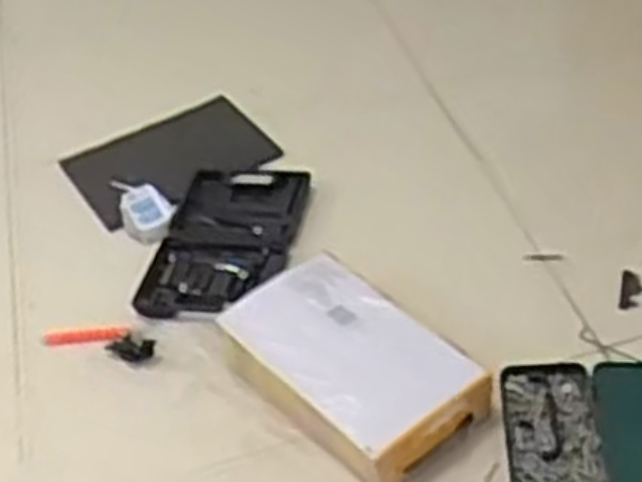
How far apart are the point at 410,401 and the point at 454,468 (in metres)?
0.100

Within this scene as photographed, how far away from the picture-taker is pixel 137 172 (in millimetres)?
1917

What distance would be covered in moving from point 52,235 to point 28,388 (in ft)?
0.994

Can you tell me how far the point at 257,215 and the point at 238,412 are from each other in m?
0.401

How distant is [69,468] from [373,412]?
0.413m

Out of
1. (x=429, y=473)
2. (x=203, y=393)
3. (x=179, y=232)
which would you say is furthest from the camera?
(x=179, y=232)

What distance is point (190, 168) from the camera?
6.357 ft

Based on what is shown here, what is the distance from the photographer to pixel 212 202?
181.2 cm

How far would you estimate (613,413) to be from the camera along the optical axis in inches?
54.37

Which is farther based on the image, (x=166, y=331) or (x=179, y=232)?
(x=179, y=232)

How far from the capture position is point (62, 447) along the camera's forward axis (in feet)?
4.865

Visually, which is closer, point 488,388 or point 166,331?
point 488,388

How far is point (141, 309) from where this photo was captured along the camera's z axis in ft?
5.426

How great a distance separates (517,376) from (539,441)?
11.1cm

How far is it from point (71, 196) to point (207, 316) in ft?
1.425

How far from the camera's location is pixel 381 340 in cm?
143.8

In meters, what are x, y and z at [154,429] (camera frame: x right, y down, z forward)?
(-0.223, 0.254, 1.482)

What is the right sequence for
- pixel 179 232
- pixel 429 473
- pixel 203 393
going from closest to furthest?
pixel 429 473 → pixel 203 393 → pixel 179 232

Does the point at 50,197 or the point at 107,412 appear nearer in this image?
the point at 107,412

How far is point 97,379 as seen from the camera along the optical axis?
1.566m

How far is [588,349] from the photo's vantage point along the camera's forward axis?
4.839 feet

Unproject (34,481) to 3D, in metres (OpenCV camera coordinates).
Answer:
(-0.370, 0.311, 1.437)

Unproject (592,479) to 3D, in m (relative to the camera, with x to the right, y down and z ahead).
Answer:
(0.333, 0.292, 1.315)
